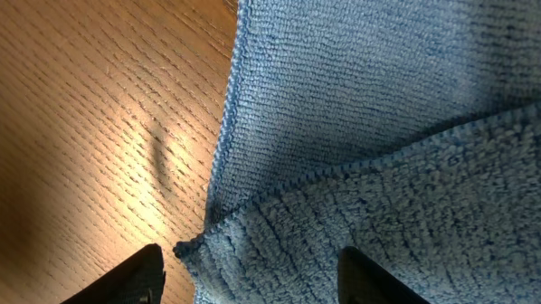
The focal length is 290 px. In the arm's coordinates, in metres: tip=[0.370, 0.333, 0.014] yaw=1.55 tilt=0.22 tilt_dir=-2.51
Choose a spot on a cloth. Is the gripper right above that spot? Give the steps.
Cloth: at (376, 153)
Spot straight below the gripper: (251, 255)
Offset right in the image ~ 0.039 m
Offset up in the image ~ 0.037 m
Image right, in the arm's axes = (cos(yaw), sin(yaw)) = (cos(1.55), sin(1.55)) = (0.021, 1.000)
Image up, in the arm's axes = (-sin(yaw), cos(yaw)) = (-1.000, 0.021)
Move = offset right * image right + offset up * image up = 0.039 * (0.021, 1.000) + 0.037 * (-1.000, 0.021) = (-0.036, 0.040) m
Target = tip + move = (0.370, 0.333) + (-0.036, 0.040) = (0.334, 0.373) m
Distance to move = sqrt((-0.036)**2 + 0.040**2) = 0.054 m
Lined up (within 0.02 m)? 0.054 >= 0.02, so no
